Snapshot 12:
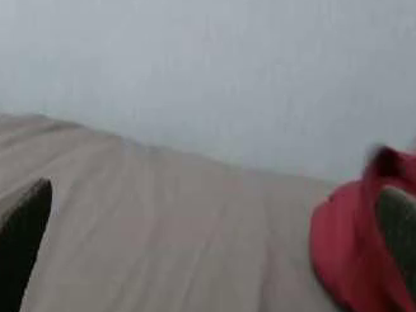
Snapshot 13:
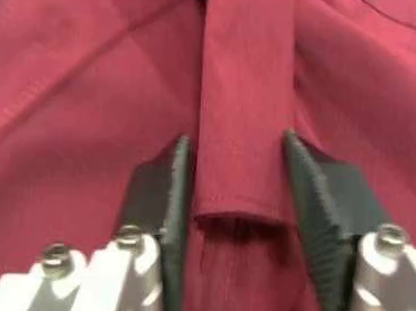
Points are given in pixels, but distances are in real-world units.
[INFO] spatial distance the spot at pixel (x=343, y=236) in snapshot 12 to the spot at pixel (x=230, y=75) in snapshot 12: 39 cm
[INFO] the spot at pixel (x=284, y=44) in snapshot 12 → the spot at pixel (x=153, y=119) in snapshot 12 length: 27 cm
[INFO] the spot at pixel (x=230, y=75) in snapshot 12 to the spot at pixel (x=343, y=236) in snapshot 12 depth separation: 34 cm
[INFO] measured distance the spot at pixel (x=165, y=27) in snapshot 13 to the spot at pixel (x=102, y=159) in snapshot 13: 5 cm
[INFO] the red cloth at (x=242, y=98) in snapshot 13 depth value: 13 cm
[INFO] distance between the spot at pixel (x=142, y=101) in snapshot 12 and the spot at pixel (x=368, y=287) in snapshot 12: 54 cm
